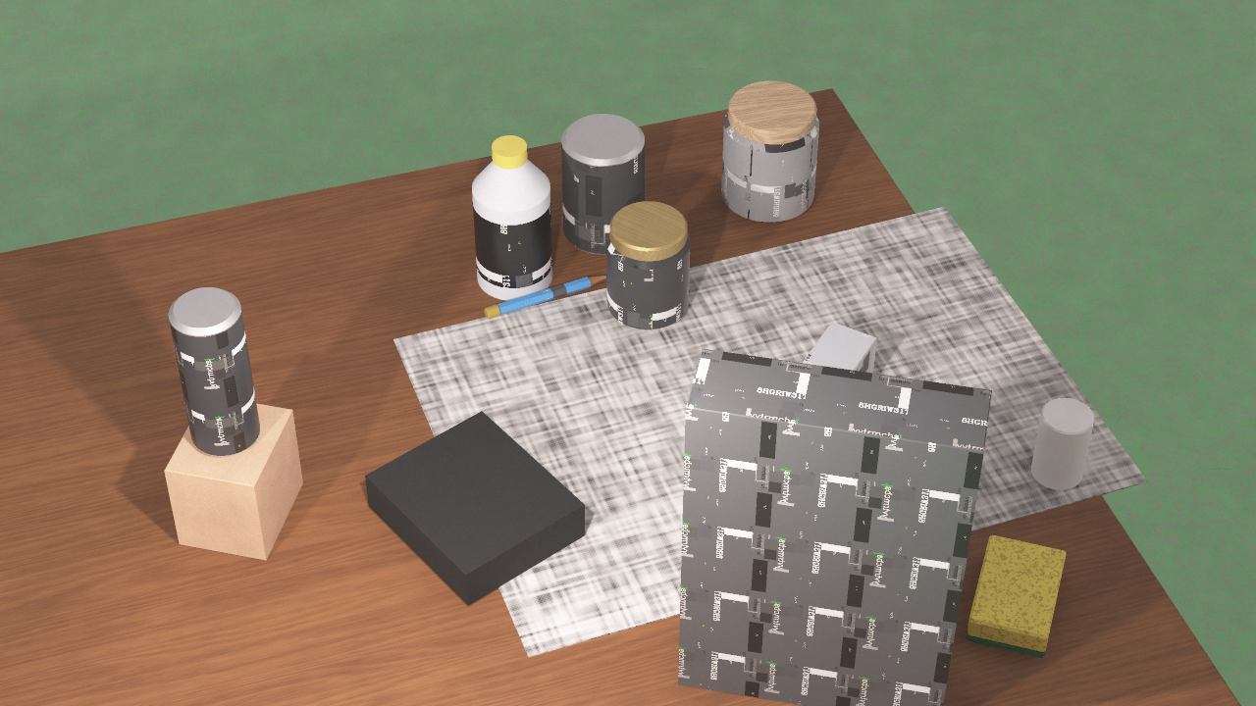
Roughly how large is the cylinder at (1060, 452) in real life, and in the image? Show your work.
Actual size ≈ 7.6 cm
Opposite edges: (1053, 489), (1071, 398)
Apparent size = √((1071 − 1053)² + (489 − 398)²) = 93 px
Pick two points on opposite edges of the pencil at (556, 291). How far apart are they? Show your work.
Actual size ≈ 11.7 cm
Opposite edges: (485, 314), (607, 276)
Apparent size = √((607 − 485)² + (314 − 276)²) = 128 px
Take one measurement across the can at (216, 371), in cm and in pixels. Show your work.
Actual size ≈ 5.2 cm
Opposite edges: (179, 377), (249, 366)
Apparent size = √((249 − 179)² + (377 − 366)²) = 71 px
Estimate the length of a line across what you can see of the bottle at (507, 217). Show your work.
Actual size ≈ 6.6 cm
Opposite edges: (474, 219), (550, 216)
Apparent size = √((550 − 474)² + (219 − 216)²) = 76 px
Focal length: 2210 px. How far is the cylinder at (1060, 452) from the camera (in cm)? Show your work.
Distance from the camera = focal length × actual size ÷ apparent size = 2210 × 7.6 ÷ 93 = 180.6 cm
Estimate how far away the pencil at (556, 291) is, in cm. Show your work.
Distance from the camera = focal length × actual size ÷ apparent size = 2210 × 11.7 ÷ 128 = 202.0 cm
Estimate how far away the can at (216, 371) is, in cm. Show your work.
Distance from the camera = focal length × actual size ÷ apparent size = 2210 × 5.2 ÷ 71 = 161.9 cm
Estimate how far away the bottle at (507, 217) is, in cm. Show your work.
Distance from the camera = focal length × actual size ÷ apparent size = 2210 × 6.6 ÷ 76 = 191.9 cm
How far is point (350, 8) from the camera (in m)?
3.78
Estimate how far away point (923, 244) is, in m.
2.01
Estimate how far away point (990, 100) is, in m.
3.59
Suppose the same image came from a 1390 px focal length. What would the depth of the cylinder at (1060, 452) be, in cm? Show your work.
Distance from the camera = focal length × actual size ÷ apparent size = 1390 × 7.6 ÷ 93 = 113.6 cm
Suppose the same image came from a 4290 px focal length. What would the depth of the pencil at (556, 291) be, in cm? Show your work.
Distance from the camera = focal length × actual size ÷ apparent size = 4290 × 11.7 ÷ 128 = 392.1 cm
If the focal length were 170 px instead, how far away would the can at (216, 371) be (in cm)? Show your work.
Distance from the camera = focal length × actual size ÷ apparent size = 170 × 5.2 ÷ 71 = 12.5 cm
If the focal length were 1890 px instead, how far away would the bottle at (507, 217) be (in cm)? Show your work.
Distance from the camera = focal length × actual size ÷ apparent size = 1890 × 6.6 ÷ 76 = 164.1 cm
